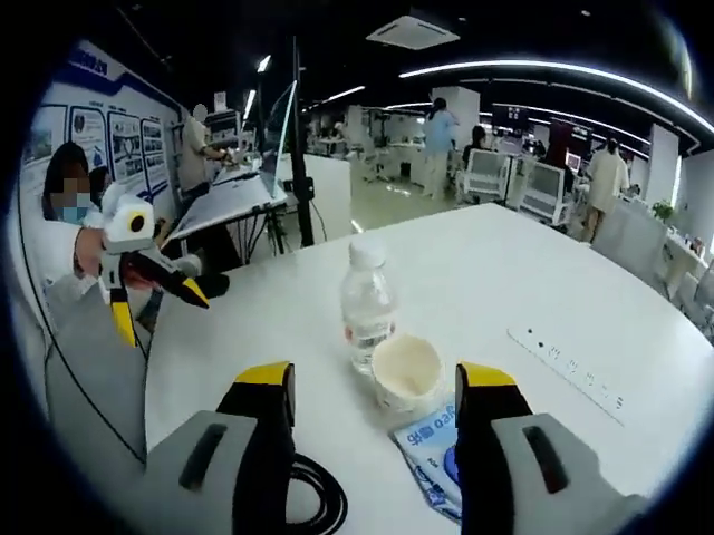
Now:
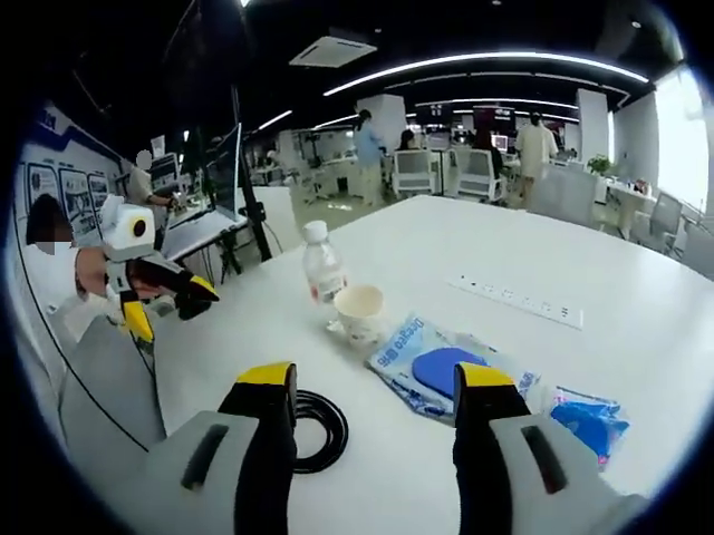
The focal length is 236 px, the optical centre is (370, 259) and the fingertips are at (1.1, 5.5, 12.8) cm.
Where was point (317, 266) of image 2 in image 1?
[359, 295]
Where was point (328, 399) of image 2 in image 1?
[330, 473]
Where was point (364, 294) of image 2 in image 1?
[413, 350]
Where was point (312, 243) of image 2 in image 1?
[360, 268]
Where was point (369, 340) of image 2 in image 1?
[404, 410]
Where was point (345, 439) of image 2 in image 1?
[341, 520]
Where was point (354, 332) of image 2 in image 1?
[387, 400]
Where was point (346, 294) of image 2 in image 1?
[391, 348]
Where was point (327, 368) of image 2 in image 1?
[342, 425]
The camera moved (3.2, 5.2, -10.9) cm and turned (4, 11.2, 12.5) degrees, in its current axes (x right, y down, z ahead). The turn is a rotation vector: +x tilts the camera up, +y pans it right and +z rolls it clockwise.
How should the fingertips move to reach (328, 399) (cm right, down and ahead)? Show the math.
In image 1: (330, 473)
Lens distortion: too large to triangulate
Depth by eye ~ 23.9 cm
Right of the camera ~ -4.9 cm
Down from the camera ~ 16.4 cm
From the fingertips = (right, down, depth) - fingertips = (-4.9, 16.4, 23.9) - (1.1, 5.5, 12.8) = (-6.0, 10.9, 11.1) cm
Between the fingers? no
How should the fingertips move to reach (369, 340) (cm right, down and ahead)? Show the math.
In image 1: (404, 410)
Lens distortion: too large to triangulate
Depth by eye ~ 31.2 cm
Right of the camera ~ 0.0 cm
Down from the camera ~ 11.1 cm
From the fingertips = (right, down, depth) - fingertips = (0.0, 11.1, 31.2) - (1.1, 5.5, 12.8) = (-1.1, 5.6, 18.4) cm
Between the fingers? no
